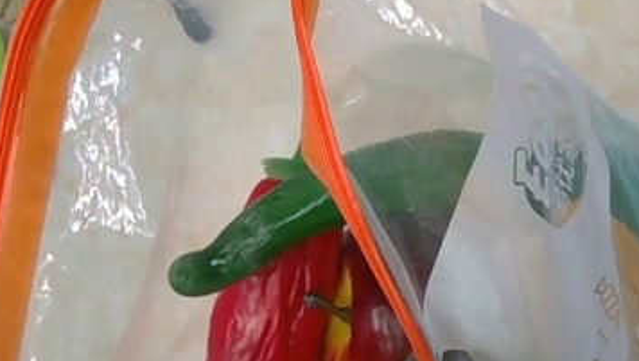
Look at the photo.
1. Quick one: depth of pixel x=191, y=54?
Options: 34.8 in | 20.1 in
20.1 in
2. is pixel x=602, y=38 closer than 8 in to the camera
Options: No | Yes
No
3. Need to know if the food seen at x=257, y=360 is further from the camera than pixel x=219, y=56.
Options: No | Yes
No
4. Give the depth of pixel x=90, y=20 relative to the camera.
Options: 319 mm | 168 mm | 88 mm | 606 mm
168 mm
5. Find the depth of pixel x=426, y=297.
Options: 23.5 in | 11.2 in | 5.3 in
5.3 in
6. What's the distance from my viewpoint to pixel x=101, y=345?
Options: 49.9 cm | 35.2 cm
49.9 cm
